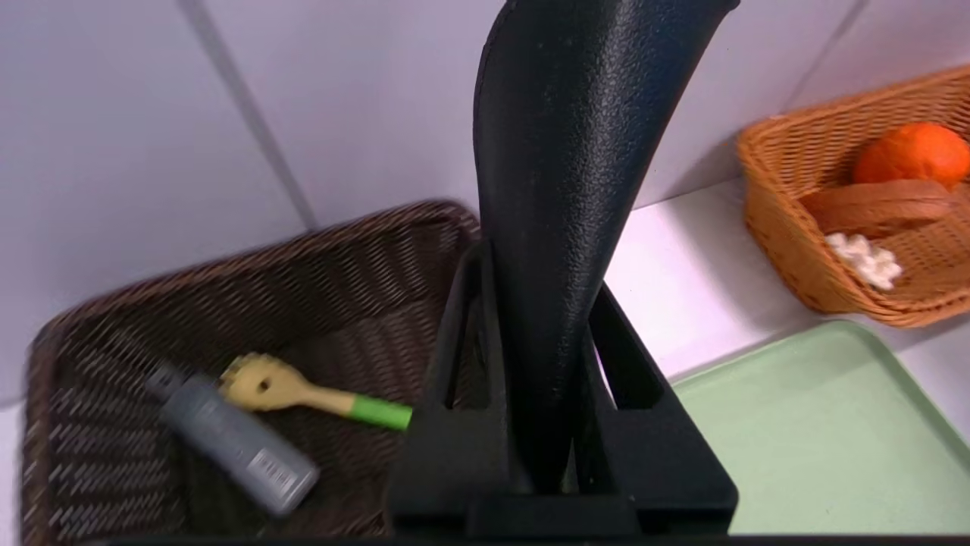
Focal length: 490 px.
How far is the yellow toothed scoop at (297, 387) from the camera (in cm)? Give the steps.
Physical span ≈ 12.7 cm
Endpoints: (220, 377), (384, 400)
Span in pixels = √((384 − 220)² + (400 − 377)²) = 166 px
Distance from the camera = focal length × physical span / span in pixels = 490 × 12.7 / 166 = 37.5 cm
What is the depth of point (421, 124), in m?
0.299
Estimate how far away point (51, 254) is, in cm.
28.4
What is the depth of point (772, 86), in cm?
38.8
